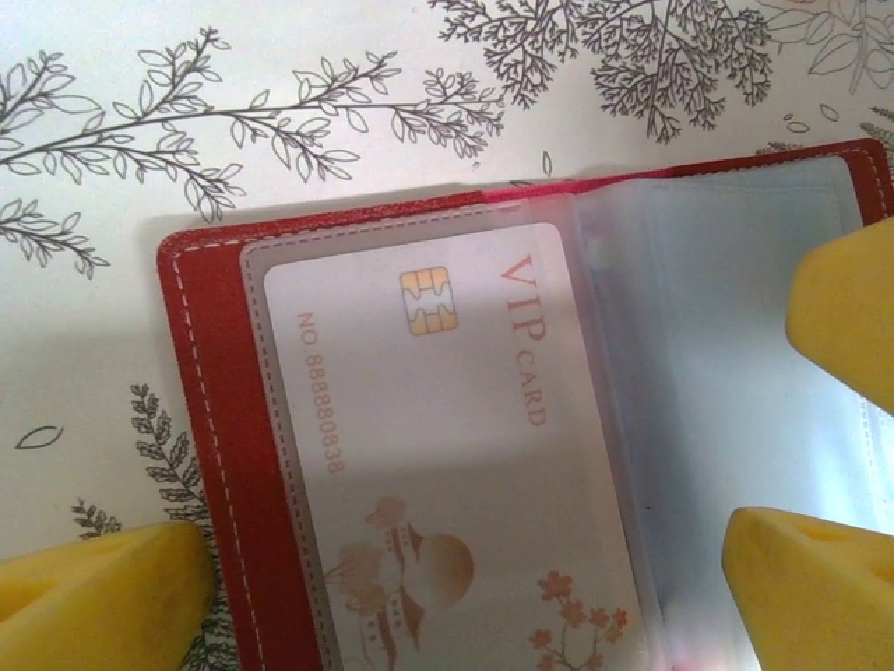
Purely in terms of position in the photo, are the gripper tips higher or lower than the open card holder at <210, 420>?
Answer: The gripper tips are lower in the photo.
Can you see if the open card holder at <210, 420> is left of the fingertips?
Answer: Yes
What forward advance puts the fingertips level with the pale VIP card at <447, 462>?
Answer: 0.006 metres from the fingertips.
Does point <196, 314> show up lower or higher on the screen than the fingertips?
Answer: In the photo, point <196, 314> appears higher than the fingertips.
